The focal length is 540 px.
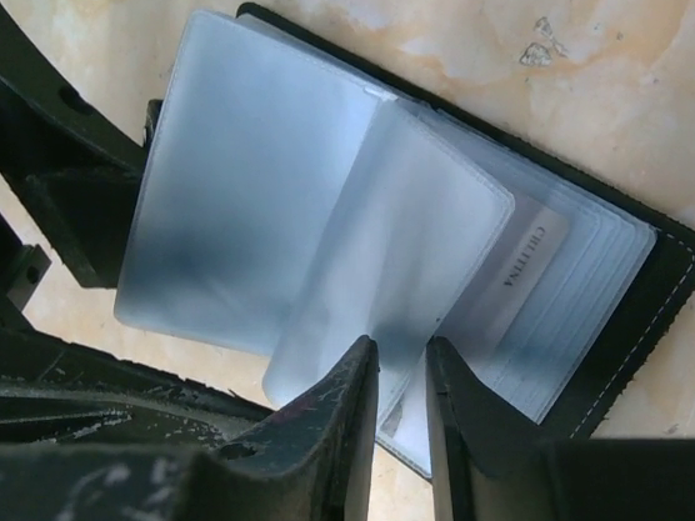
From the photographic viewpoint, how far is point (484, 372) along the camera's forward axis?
14.2 cm

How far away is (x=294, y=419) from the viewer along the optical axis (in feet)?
0.29

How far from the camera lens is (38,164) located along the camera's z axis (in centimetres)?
16.0

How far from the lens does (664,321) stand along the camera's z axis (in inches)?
4.76

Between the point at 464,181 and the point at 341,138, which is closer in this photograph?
the point at 464,181

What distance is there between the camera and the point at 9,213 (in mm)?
291

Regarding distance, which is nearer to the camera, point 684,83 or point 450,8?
point 684,83

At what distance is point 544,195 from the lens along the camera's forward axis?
4.87 inches

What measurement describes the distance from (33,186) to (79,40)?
107mm

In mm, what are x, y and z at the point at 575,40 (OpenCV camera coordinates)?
(56, -54, 126)

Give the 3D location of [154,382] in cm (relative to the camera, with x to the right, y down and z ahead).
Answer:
(-4.3, 2.7, 12.6)

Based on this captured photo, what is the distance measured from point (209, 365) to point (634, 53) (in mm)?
186

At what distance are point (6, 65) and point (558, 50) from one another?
0.449 feet

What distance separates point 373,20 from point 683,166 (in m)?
0.10

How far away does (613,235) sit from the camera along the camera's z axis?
12.1 centimetres

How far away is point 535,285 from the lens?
0.430 feet

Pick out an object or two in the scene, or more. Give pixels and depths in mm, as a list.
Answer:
- pale card (530, 260): 130 mm
- holder (651, 296): 121 mm

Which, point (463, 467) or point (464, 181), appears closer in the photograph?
point (463, 467)
